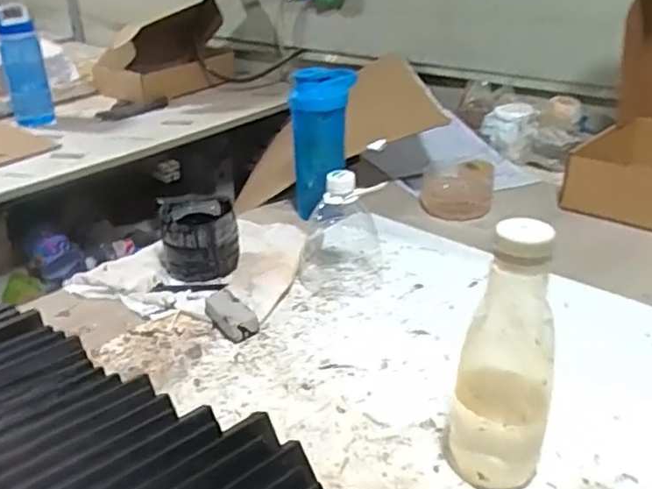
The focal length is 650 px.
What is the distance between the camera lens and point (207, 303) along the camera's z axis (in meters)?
0.798

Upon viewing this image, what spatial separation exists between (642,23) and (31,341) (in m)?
0.986

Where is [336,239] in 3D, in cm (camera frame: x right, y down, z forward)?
(1.4, -0.7, 93.5)

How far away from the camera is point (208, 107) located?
179.1 cm

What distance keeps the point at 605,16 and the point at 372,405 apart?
94.2 centimetres

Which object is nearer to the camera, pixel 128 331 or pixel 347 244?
pixel 128 331

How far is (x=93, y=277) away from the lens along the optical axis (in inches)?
34.80

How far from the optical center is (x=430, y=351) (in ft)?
2.414

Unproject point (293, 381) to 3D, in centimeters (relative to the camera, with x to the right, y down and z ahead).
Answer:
(-3.5, 14.5, 68.8)

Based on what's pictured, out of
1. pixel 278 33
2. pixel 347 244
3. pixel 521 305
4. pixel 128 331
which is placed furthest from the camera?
pixel 278 33

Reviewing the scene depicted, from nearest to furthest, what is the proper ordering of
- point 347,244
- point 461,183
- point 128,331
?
1. point 128,331
2. point 347,244
3. point 461,183

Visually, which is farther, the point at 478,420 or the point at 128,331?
the point at 128,331

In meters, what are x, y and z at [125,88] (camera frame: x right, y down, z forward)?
(-0.605, -0.472, 1.918)

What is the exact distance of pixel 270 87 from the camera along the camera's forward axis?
6.325 feet

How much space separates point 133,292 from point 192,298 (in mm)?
89

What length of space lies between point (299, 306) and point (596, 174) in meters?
0.515

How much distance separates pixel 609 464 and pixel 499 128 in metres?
0.773

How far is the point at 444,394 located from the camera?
67.1 cm

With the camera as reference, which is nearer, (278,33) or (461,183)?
(461,183)

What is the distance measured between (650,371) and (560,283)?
0.158 meters

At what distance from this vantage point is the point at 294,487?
453mm

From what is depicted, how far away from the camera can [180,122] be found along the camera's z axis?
1.755 metres

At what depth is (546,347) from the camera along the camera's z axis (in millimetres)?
518
